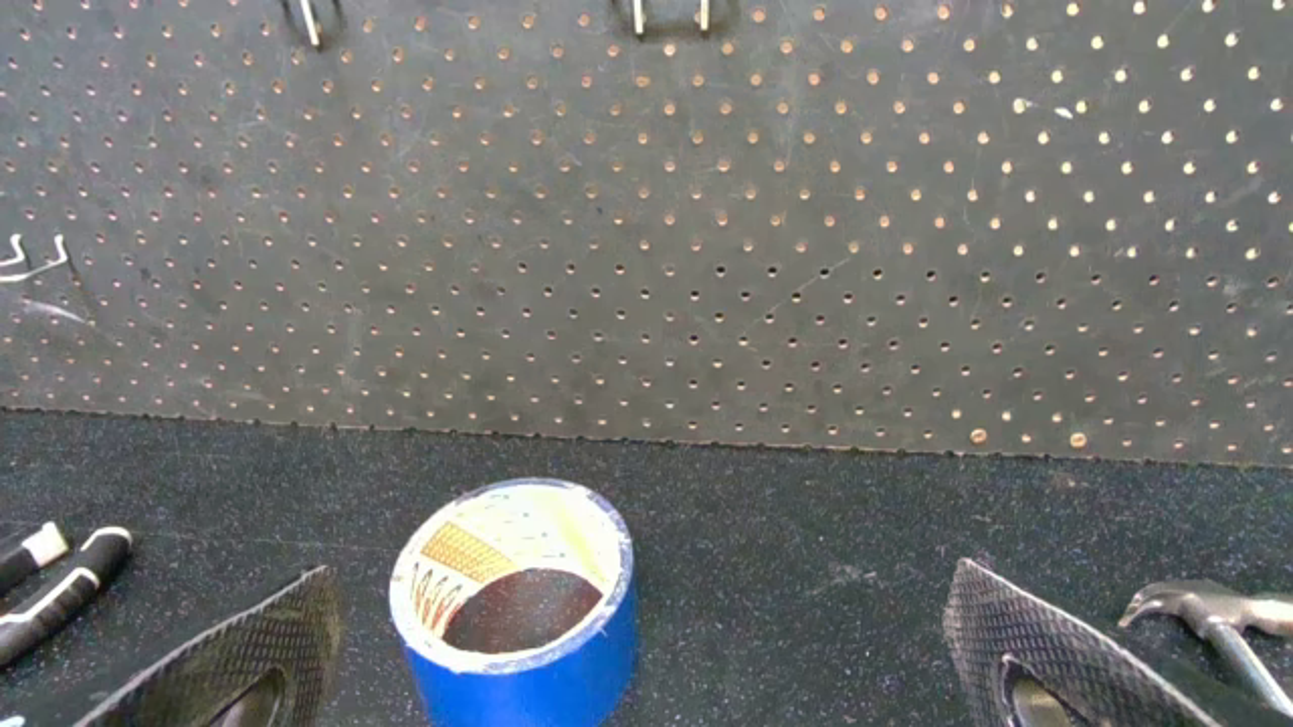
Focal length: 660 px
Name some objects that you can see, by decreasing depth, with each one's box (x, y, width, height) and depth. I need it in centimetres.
black handled tool: [0, 527, 131, 141], 30.2 cm
metal claw hammer: [1119, 580, 174, 135], 25.7 cm
blue tape roll: [390, 479, 246, 248], 21.6 cm

